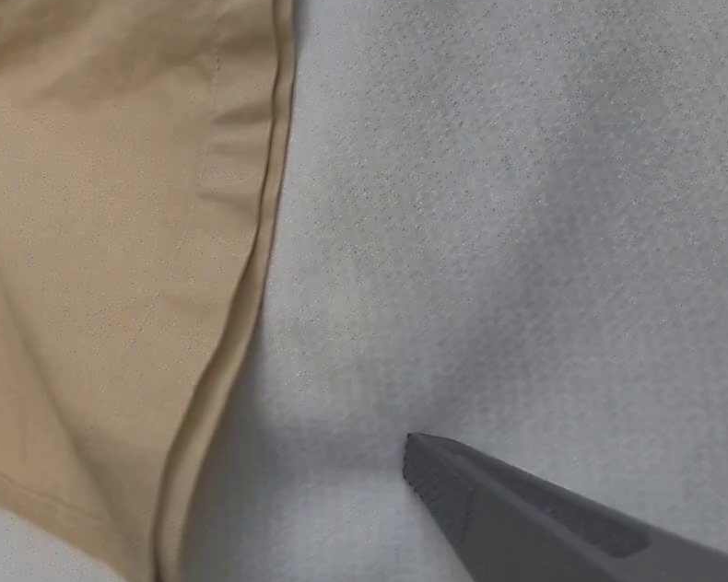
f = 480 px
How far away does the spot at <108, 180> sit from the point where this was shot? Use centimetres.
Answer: 12.8 centimetres, roughly.
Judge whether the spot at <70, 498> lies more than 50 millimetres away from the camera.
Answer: yep
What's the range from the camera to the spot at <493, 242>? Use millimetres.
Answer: Somewhere near 104 millimetres.
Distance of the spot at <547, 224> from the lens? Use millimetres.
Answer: It's 102 millimetres away.
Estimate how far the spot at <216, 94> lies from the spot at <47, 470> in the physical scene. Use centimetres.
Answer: It's about 12.5 centimetres.
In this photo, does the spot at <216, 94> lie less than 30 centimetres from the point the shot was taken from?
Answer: yep
